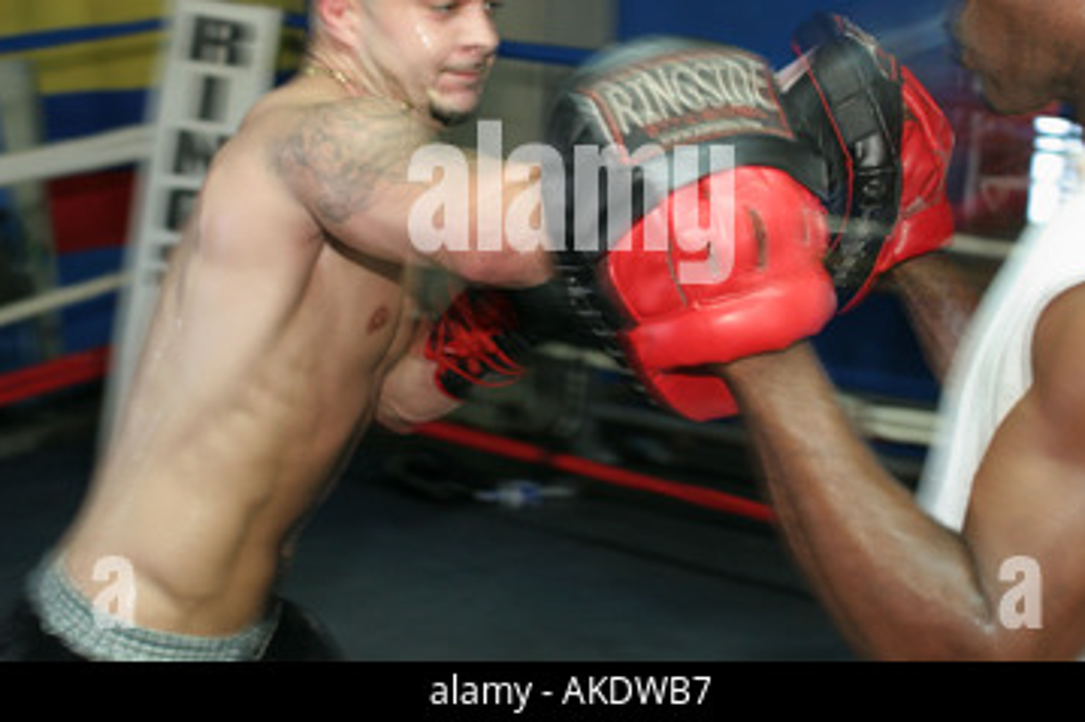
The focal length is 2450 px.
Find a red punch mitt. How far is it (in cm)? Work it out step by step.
Pixel: (684, 215)
Edge pixels: (645, 40), (729, 415)
Apparent size = √((729 − 645)² + (415 − 40)²) = 384 px
Real size ≈ 27.5 cm
Distance = focal length × real size / apparent size = 2450 × 27.5 / 384 = 175.5 cm
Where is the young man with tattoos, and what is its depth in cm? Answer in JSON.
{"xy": [288, 300], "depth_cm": 207.3}
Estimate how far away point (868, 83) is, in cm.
198.7
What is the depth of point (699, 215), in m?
1.730
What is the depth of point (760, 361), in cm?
171.2
